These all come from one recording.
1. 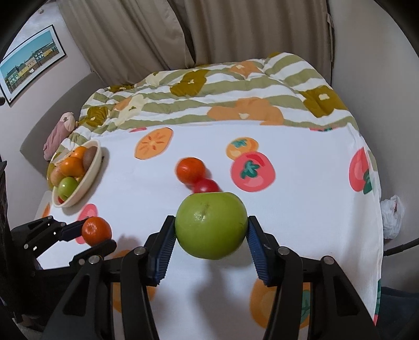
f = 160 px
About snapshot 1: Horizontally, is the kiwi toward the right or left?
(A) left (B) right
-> A
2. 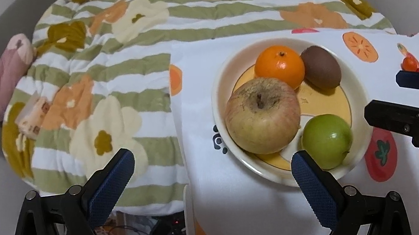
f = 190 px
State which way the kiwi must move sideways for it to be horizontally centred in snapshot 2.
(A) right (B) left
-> B
